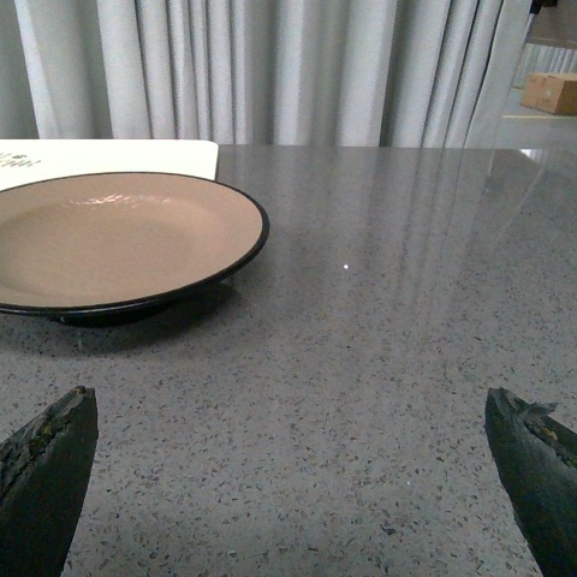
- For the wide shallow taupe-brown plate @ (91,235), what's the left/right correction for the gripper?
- Left by 126 mm.
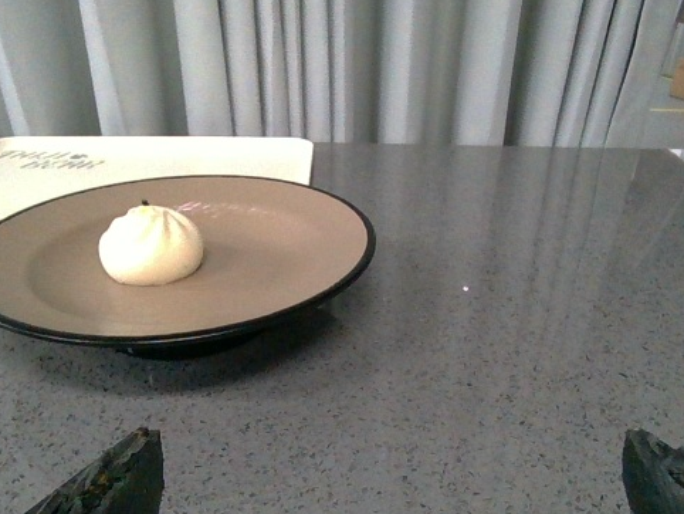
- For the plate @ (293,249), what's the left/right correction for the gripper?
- Left by 36 mm.
